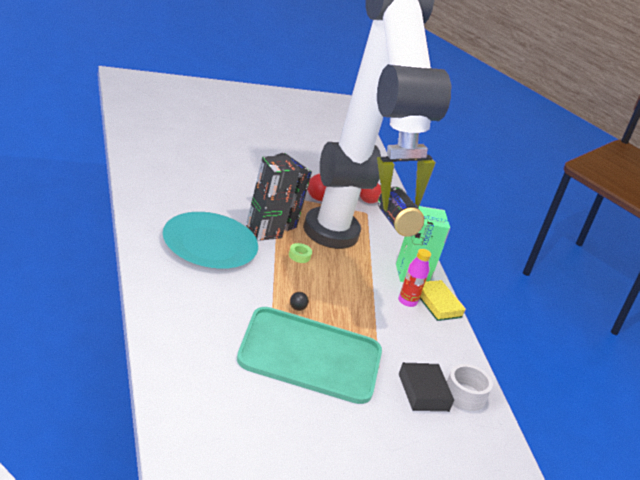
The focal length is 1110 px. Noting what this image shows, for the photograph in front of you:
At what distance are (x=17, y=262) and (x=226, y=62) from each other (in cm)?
177.5

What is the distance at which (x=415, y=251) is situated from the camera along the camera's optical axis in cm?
259.2

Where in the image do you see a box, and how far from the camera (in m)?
(426,387), 2.284 m

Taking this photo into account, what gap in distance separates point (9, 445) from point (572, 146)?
3.061 meters

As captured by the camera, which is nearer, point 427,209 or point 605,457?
point 427,209

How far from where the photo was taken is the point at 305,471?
2056 mm

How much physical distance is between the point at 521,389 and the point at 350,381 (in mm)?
1290

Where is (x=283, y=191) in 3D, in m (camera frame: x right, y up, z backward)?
(-0.085, 0.113, -2.582)

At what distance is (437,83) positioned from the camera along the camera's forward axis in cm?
221.0

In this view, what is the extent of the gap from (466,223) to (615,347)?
0.759 meters

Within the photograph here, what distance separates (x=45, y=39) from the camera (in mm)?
4620

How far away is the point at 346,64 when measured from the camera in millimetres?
5126

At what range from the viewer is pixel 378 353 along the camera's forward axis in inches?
93.44

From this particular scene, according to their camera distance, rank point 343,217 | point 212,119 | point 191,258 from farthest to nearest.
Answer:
point 212,119
point 343,217
point 191,258

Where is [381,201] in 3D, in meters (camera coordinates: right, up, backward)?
(0.132, 0.083, -2.382)

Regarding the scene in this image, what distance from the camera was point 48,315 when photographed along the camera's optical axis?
3.204 meters

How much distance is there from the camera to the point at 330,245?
2.679 m

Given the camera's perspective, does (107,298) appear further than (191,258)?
Yes
